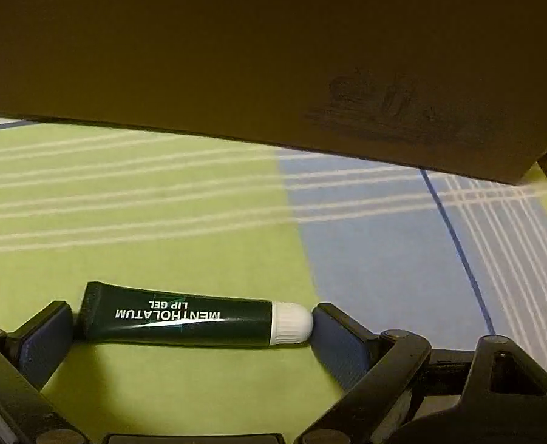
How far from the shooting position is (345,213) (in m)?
0.202

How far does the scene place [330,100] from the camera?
7.48 inches

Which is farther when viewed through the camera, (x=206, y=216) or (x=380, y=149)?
(x=380, y=149)

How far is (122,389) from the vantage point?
0.144 meters

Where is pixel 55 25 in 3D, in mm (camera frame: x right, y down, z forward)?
(-86, -81, 157)

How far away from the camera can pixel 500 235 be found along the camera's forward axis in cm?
21.0

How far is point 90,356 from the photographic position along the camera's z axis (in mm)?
145

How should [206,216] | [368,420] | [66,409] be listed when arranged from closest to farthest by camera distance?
[368,420] → [66,409] → [206,216]

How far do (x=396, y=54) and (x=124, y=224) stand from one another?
13.1 cm

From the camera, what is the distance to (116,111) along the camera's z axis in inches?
7.87

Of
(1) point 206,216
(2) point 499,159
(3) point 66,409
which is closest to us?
(3) point 66,409

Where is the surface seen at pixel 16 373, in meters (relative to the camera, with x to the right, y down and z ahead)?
(-0.047, 0.029, 0.072)

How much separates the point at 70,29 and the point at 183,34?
0.048 meters

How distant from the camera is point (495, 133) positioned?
199 mm

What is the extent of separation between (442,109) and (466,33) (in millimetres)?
41

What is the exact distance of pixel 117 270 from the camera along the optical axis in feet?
0.557

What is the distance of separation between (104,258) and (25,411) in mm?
116

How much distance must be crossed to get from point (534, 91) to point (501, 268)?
0.082 m

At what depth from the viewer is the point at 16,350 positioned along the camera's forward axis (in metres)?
0.092

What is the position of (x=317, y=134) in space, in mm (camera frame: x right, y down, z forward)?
(21, -40, 208)

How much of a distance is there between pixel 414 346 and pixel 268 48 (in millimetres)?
124

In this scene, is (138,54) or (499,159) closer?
(138,54)
